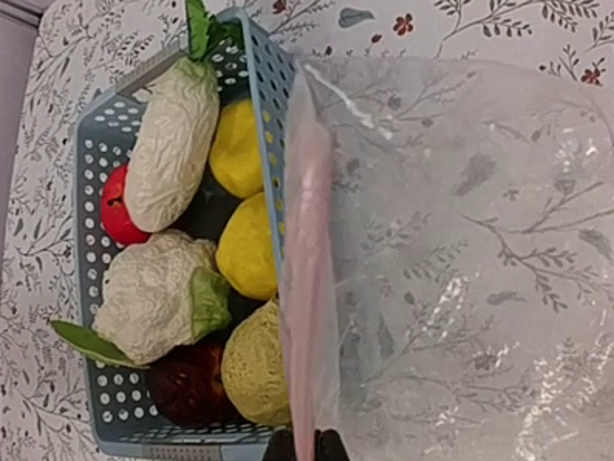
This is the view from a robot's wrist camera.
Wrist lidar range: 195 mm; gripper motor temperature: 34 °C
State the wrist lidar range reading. The wrist lidar range reads 195 mm.
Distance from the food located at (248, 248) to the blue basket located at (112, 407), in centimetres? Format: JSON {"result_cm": 18.7}
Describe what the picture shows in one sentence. A blue-grey perforated basket holding fruit and vegetables, some of which look artificial, sits on a floral-patterned surface next to a sheet of clear plastic.
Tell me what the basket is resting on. The basket is resting on a surface with a floral and leaf pattern.
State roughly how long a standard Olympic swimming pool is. A standard Olympic swimming pool is 50 metres long.
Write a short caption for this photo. Basket of produce beside clear plastic
